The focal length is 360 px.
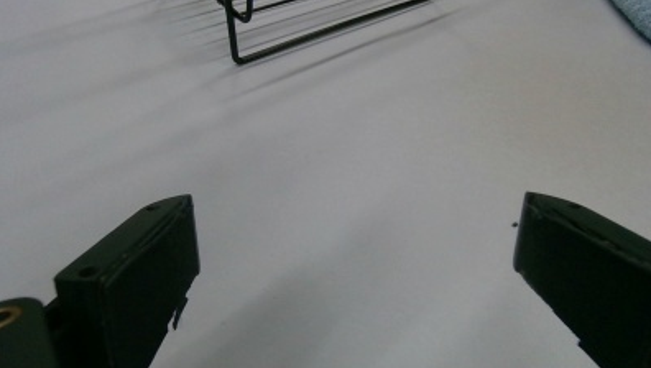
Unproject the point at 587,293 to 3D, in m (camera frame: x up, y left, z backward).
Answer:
(-0.022, -0.053, -0.072)

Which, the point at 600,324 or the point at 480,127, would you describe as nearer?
the point at 600,324

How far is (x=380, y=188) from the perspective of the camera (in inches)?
7.14

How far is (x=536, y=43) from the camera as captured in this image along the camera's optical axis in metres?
0.290

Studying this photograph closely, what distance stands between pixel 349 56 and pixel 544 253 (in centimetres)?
20.1

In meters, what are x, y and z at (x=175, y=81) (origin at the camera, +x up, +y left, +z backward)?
(0.062, 0.092, -0.215)

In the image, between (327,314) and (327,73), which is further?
(327,73)

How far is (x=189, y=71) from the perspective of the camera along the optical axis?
22.2cm

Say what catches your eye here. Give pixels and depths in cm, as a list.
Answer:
- towel [640, 10]: 31.7 cm

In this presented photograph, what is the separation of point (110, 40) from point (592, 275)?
278 millimetres

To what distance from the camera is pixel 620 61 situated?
0.285m

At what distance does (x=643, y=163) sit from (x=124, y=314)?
0.897 feet

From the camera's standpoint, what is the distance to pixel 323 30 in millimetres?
267

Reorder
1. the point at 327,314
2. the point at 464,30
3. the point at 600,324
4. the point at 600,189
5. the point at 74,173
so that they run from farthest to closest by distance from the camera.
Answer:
the point at 464,30 → the point at 600,189 → the point at 74,173 → the point at 327,314 → the point at 600,324

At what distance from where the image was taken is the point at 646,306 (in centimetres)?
6.1

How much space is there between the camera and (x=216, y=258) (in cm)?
14.9

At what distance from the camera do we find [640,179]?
8.08 inches

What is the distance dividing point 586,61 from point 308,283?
11.15 inches
